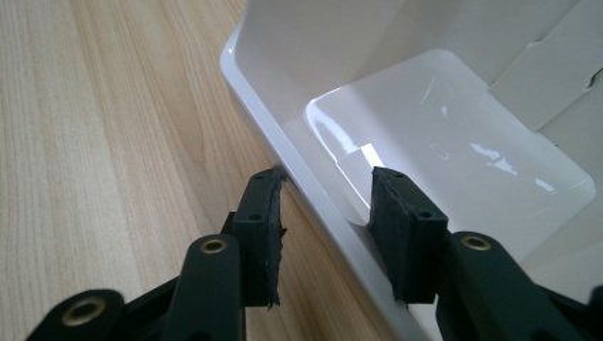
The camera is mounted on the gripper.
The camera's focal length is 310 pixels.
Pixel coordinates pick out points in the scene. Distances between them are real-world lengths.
Query: I'd like to know the distance between the point at 71,310 and the point at 349,108. No need to be exact. Write numbers in words.
Result: Sixteen centimetres
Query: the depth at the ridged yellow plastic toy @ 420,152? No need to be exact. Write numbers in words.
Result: Not in view
Query: distance from the white tray @ 455,134 to the point at 43,138? No need to be exact. Write numbers in words.
Result: Twenty-two centimetres
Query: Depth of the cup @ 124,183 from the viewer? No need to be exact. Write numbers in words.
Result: Cup not found
